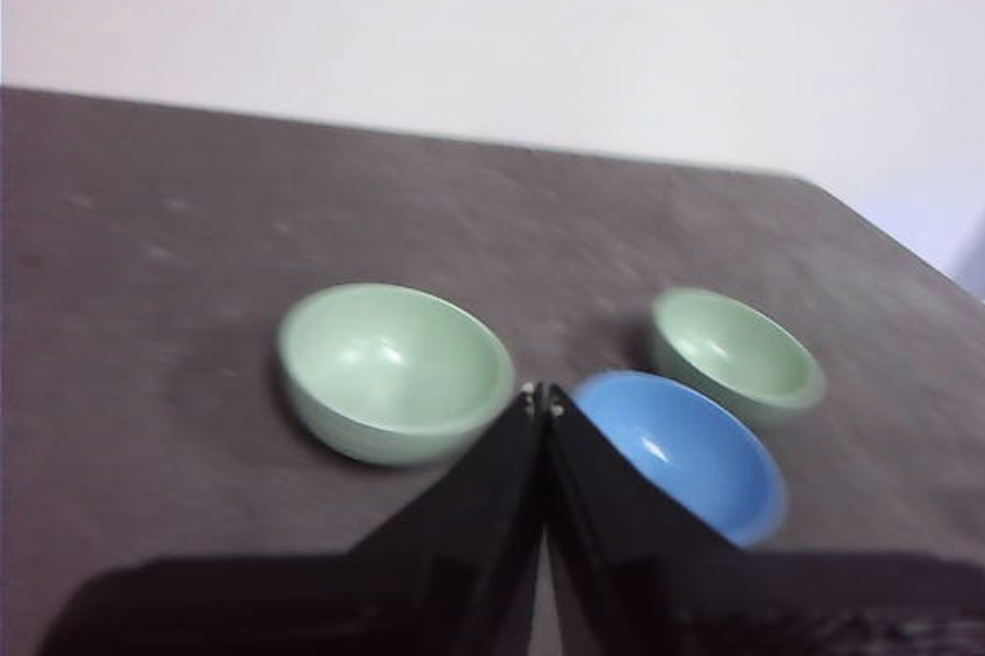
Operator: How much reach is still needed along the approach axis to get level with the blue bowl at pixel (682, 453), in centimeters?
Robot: 33.3 centimeters.
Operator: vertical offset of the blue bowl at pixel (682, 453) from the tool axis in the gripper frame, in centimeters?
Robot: Down by 24.1 centimeters.
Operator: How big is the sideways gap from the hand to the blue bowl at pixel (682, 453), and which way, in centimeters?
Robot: Right by 9.9 centimeters.
